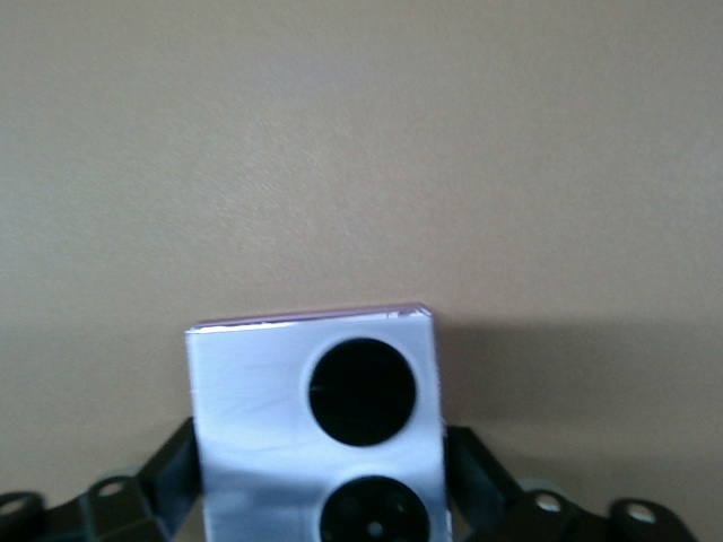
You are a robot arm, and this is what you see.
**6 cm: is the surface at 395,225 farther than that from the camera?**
Yes

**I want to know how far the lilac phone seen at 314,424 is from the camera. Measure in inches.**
5.0 in

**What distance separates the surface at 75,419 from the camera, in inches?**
6.0 in

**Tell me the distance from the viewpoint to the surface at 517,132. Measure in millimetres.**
143 mm

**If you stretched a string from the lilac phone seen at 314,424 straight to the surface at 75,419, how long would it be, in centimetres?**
9.1 cm

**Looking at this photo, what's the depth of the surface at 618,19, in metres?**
0.141 m

